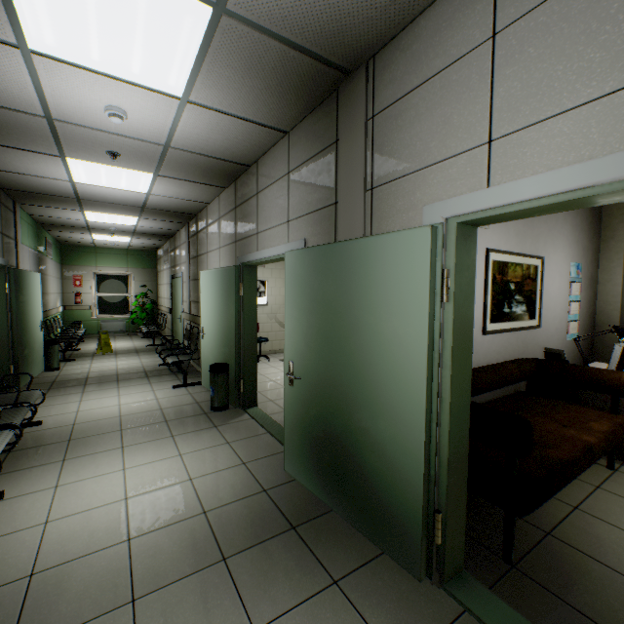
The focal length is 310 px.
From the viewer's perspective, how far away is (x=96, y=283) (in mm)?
11516

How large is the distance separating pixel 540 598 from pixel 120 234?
1043 cm

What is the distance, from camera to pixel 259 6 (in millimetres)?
1753

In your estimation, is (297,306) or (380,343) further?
(297,306)

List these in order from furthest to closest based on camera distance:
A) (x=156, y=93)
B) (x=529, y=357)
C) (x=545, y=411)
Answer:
(x=529, y=357)
(x=545, y=411)
(x=156, y=93)

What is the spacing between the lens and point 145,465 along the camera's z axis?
9.95 ft

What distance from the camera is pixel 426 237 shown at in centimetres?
169

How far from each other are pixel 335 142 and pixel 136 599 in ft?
10.7

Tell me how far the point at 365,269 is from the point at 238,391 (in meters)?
3.14

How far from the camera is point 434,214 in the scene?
1.74m

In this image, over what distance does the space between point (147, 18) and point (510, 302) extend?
13.0 feet

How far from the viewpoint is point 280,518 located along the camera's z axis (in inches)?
92.0

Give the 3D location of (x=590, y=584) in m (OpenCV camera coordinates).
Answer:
(1.62, 1.59, 1.82)

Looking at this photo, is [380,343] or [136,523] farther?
[136,523]

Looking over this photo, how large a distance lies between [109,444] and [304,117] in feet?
13.0

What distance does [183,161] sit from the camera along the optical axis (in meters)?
3.84

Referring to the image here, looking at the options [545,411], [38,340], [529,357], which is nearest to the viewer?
[545,411]

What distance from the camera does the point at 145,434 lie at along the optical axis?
3.69 metres

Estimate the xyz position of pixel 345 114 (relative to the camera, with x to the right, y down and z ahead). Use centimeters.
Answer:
(26, -150, 237)

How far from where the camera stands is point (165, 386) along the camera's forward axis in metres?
5.56

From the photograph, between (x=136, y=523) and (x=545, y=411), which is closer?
(x=136, y=523)

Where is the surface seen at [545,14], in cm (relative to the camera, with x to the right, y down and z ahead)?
(98, -124, 130)

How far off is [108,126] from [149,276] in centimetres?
1027
